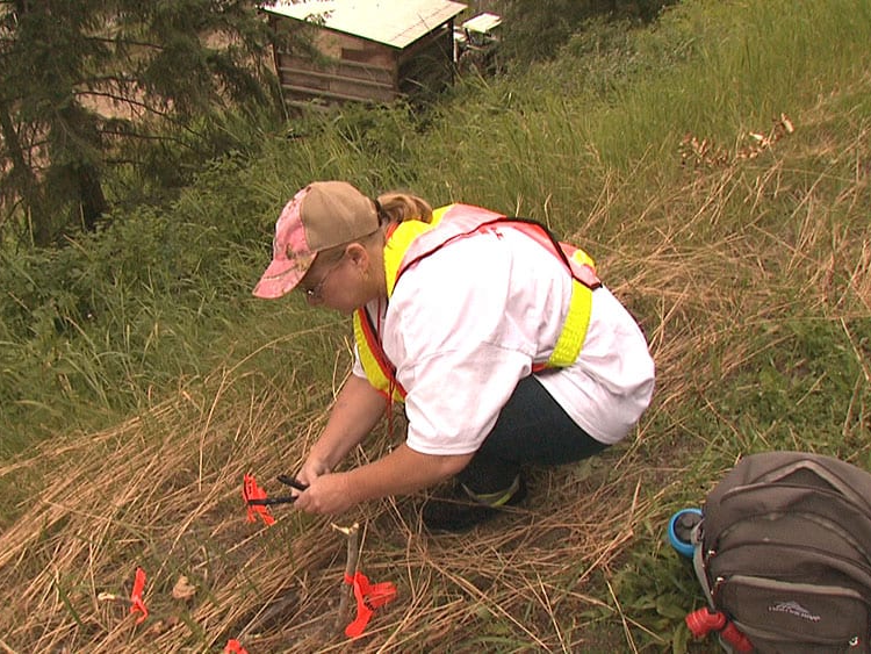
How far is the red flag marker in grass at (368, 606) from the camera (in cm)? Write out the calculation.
Endpoints: (360, 570), (360, 636)
Actual span: about 14.8 cm
Apparent span = 636 - 570 = 66 px
Focal length: about 760 px
Depth = focal length * actual span / apparent span = 760 * 14.8 / 66 = 170.4 cm
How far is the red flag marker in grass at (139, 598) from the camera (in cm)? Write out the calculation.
Endpoints: (136, 567), (140, 622)
Actual span: about 13.2 cm
Apparent span = sqrt((140 - 136)^2 + (622 - 567)^2) = 55 px
Depth = focal length * actual span / apparent span = 760 * 13.2 / 55 = 182.4 cm
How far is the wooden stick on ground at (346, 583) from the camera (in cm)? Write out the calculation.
Endpoints: (337, 523), (342, 631)
Actual span: about 24.3 cm
Apparent span = sqrt((342 - 337)^2 + (631 - 523)^2) = 108 px
Depth = focal length * actual span / apparent span = 760 * 24.3 / 108 = 171.0 cm
